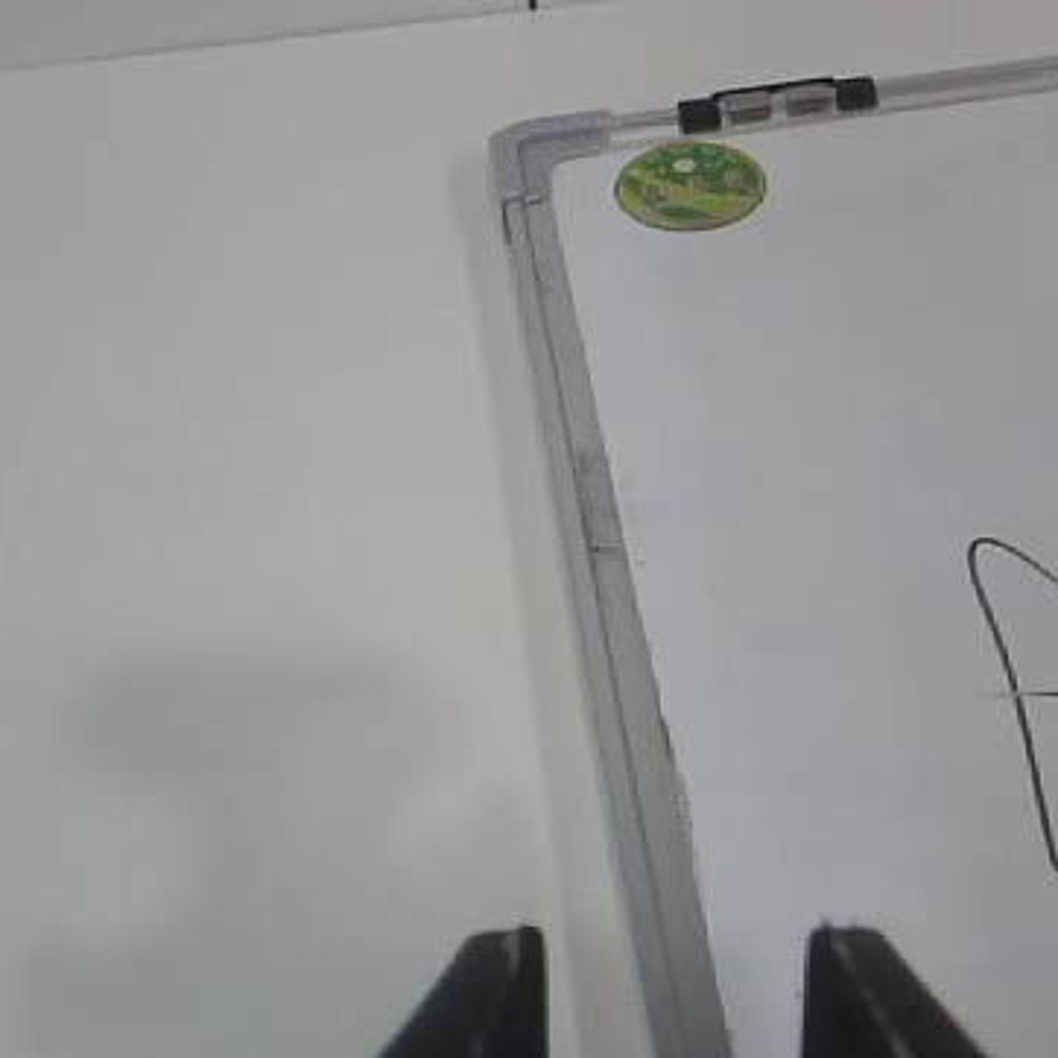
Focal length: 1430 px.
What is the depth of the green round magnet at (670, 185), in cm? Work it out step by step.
Actual size ~ 5.5 cm
Edges: (618, 185), (764, 185)
Size in pixels = 764 - 618 = 146 px
Distance = focal length * actual size / size in pixels = 1430 * 5.5 / 146 = 53.9 cm
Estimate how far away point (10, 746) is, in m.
0.392
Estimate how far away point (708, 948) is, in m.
0.345
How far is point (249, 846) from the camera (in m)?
0.369
